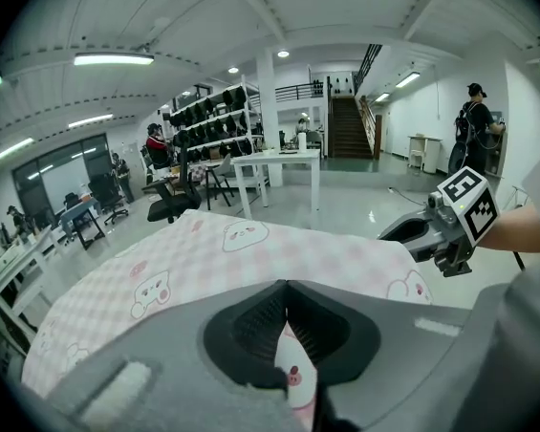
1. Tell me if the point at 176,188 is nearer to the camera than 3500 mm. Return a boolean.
true
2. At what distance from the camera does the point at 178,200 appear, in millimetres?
1409
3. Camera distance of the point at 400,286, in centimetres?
11.7
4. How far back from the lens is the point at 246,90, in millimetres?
1722
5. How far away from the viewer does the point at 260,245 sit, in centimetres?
20.6
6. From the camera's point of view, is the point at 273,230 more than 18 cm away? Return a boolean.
true
